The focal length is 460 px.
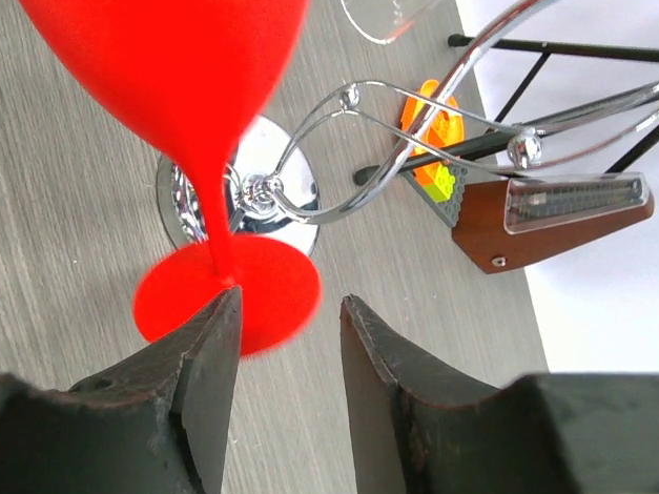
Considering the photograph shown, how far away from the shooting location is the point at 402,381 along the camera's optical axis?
77 mm

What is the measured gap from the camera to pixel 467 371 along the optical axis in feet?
1.874

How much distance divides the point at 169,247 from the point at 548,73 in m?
0.638

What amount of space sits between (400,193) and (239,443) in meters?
0.325

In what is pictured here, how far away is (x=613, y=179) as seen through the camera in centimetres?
52.5

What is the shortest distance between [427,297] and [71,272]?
0.384 metres

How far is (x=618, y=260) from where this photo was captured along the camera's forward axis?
0.684m

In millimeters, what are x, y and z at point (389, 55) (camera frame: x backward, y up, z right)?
(-568, 237, 73)

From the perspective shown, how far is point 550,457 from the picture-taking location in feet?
0.110

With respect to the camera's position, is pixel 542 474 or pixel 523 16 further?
pixel 523 16

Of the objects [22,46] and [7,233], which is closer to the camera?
[7,233]

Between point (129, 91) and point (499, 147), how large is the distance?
0.415 meters

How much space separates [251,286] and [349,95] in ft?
0.538

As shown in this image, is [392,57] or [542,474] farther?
[392,57]

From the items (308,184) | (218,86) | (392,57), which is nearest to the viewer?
(218,86)

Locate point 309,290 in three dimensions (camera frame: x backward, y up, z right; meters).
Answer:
(-0.178, -0.017, -0.008)

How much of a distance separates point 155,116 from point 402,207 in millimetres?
432

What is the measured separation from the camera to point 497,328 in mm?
647

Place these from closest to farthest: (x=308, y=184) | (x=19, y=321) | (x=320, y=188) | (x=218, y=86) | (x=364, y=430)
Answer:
(x=364, y=430)
(x=218, y=86)
(x=19, y=321)
(x=308, y=184)
(x=320, y=188)

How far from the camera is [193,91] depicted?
4.47 inches

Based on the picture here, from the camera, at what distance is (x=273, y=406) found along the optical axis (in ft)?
1.170

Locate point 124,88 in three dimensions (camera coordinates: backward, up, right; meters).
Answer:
(-0.111, 0.040, -0.052)

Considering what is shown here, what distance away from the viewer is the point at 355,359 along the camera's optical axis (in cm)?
10.7
